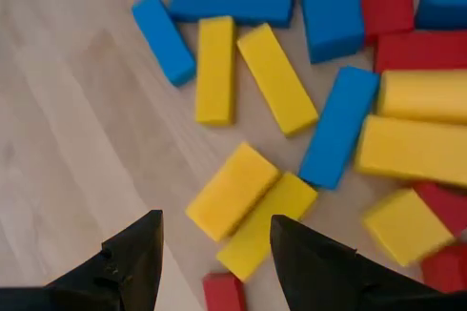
**For an observer way out past the larger blue block at pixel (157, 27) and the yellow brick at pixel (445, 153), facing the camera, which would be the foreground object, the larger blue block at pixel (157, 27) or the yellow brick at pixel (445, 153)?**
the larger blue block

**In a left-right mirrored copy of this photo, which side shows the larger blue block at pixel (157, 27), right or left?**
right

**If the yellow brick at pixel (445, 153) were nudged toward the picture's centre line, which way would it travel, right or left?**
left

**With the camera turning rightward, would whatever is at the centre of the current view leave the shot later or earlier than the yellow brick at pixel (445, 153)?**
earlier

**Suppose an object were set at the exact midpoint of the larger blue block at pixel (157, 27) and the small yellow block at pixel (288, 199). Would it show up left of the larger blue block at pixel (157, 27) in the image?**
no

**First claim: the larger blue block at pixel (157, 27) is nearer the camera than the yellow brick at pixel (445, 153). Second claim: the yellow brick at pixel (445, 153) is nearer the camera than the larger blue block at pixel (157, 27). Which is true, the first claim or the second claim?**
the second claim

